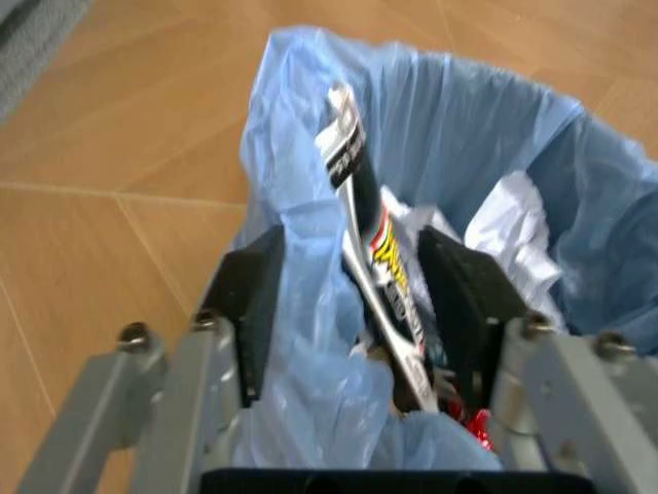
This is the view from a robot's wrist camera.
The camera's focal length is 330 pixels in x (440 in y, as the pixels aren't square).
the spot at (442, 193) camera depth = 28.9 centimeters
the trash bin at (463, 112) depth = 25.3 centimeters
the printed wrapper at (375, 252) camera depth = 21.1 centimeters
the spot at (172, 112) z distance from camera = 56.3 centimeters
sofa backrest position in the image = Can't see any sofa backrest
